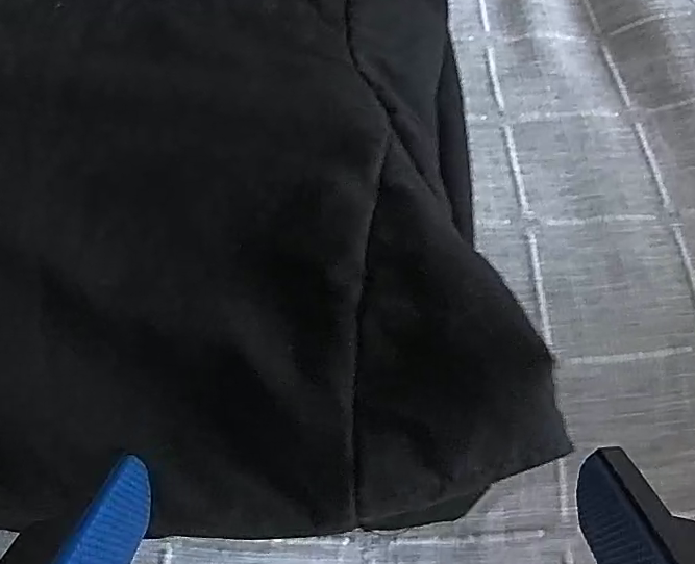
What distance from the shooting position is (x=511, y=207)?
0.960 ft

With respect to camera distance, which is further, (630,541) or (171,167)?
(171,167)

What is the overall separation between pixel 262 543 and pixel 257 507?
2.7 centimetres

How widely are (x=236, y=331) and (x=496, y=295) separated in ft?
0.295

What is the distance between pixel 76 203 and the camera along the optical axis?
0.226 m

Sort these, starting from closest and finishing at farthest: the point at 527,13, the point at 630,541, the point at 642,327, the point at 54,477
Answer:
the point at 630,541, the point at 54,477, the point at 642,327, the point at 527,13

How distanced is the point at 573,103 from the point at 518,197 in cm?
7.3

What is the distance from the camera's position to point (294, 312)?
218 mm

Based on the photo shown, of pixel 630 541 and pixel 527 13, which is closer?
pixel 630 541

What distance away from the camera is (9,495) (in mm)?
194

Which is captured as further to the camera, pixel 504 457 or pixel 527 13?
pixel 527 13

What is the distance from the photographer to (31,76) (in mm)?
248

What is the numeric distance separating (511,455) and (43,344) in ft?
0.541

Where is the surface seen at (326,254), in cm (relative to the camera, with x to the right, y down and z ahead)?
(-0.7, -1.0, 22.3)

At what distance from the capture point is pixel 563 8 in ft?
1.190

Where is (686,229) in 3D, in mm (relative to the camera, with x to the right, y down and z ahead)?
(160, -25, 273)

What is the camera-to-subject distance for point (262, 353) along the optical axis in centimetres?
21.4

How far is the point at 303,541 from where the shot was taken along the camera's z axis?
220mm

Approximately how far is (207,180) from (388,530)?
14.5 centimetres

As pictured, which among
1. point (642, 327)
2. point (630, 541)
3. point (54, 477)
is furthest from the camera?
point (642, 327)

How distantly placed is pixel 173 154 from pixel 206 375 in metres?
0.086

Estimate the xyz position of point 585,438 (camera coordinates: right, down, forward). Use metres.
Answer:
(0.096, 0.064, 0.242)

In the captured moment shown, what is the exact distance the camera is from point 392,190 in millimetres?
233
